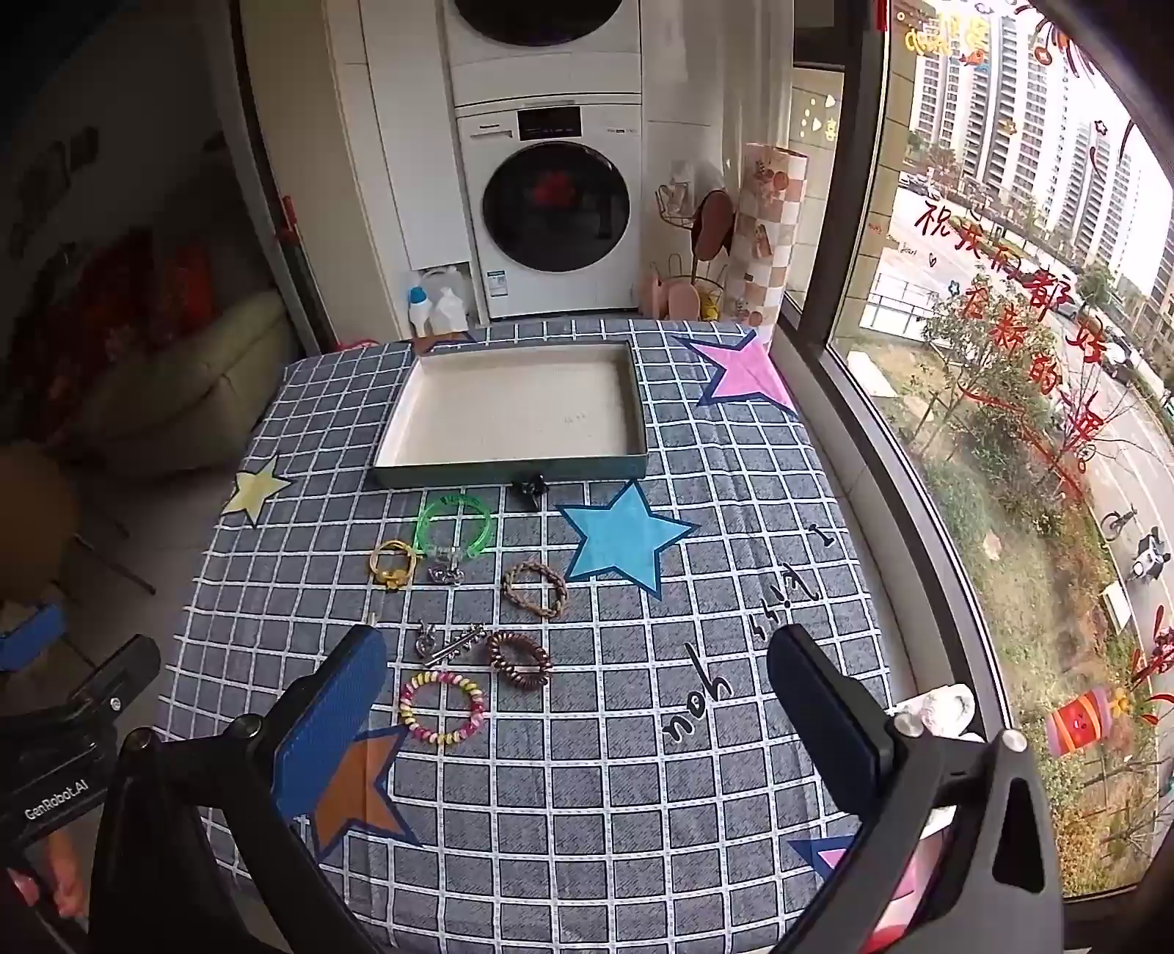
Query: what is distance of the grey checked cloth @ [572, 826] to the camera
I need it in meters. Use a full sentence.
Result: Along the camera's viewing axis, the grey checked cloth @ [572, 826] is 0.269 meters out.
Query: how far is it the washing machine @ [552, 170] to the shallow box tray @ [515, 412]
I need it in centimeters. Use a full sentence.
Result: Taking depth into account, the washing machine @ [552, 170] and the shallow box tray @ [515, 412] are 114.6 centimeters apart.
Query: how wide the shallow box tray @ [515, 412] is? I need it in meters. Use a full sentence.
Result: The real width of the shallow box tray @ [515, 412] is roughly 0.303 meters.
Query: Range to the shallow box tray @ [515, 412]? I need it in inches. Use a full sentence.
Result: The shallow box tray @ [515, 412] is at a depth of 20.8 inches.
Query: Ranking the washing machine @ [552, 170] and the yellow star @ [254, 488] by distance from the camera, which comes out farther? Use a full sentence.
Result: For the washing machine @ [552, 170] versus the yellow star @ [254, 488], the deeper object is the washing machine.
